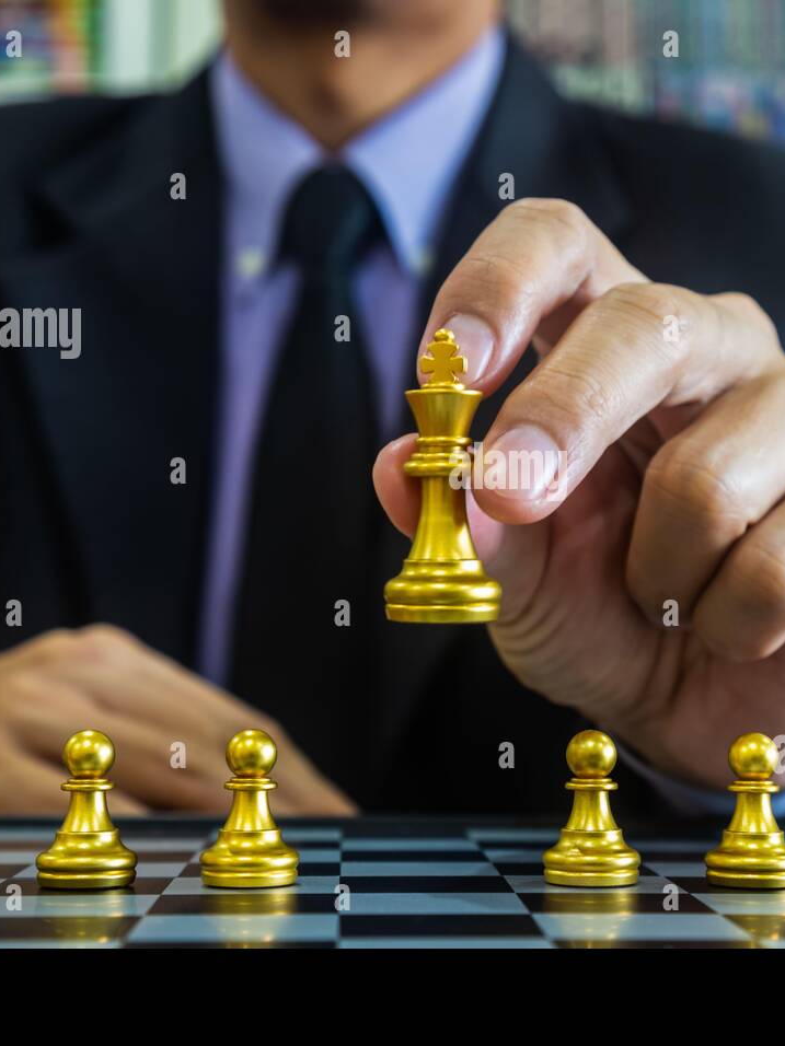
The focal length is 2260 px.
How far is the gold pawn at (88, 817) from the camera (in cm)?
37.8
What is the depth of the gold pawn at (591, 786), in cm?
39.0
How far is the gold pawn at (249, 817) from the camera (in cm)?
38.2
